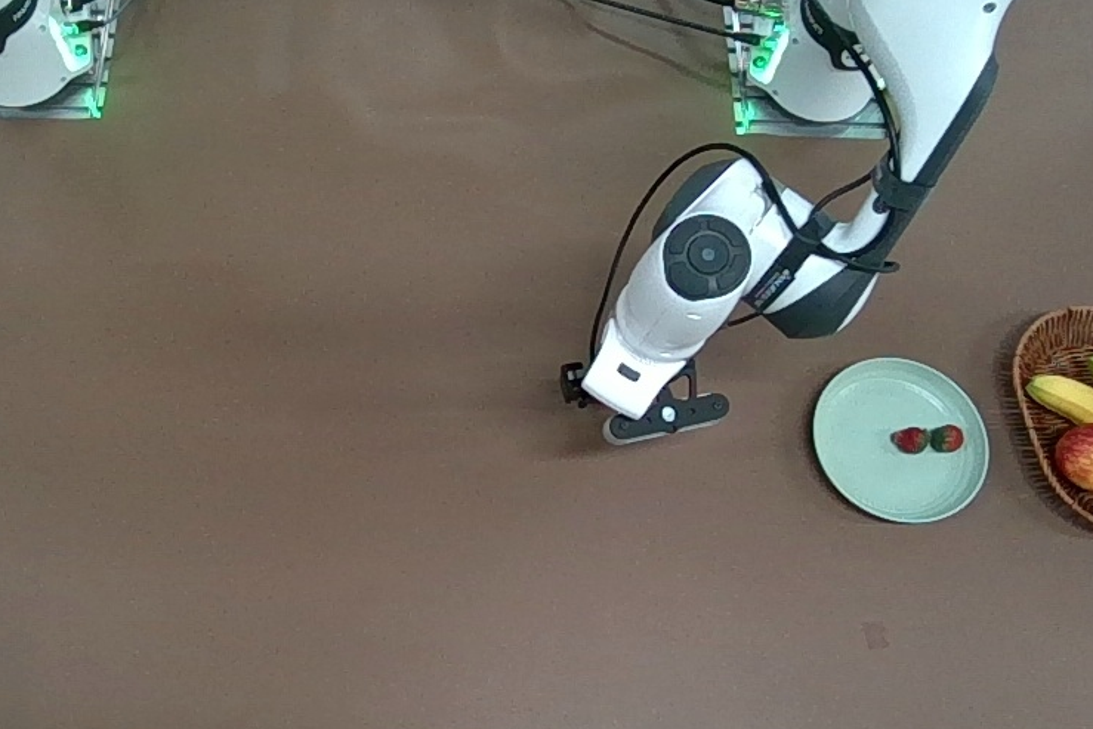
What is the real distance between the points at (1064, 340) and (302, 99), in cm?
97.4
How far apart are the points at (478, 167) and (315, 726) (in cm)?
70.3
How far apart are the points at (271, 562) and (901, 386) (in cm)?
75.6
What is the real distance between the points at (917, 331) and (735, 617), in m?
0.42
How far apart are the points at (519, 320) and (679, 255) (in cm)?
41.5
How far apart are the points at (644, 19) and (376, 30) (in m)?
0.36
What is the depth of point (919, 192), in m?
0.73
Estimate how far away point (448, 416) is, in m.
1.12
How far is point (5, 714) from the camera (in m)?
1.01
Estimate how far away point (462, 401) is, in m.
1.13
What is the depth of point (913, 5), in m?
0.66
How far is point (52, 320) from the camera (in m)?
1.16
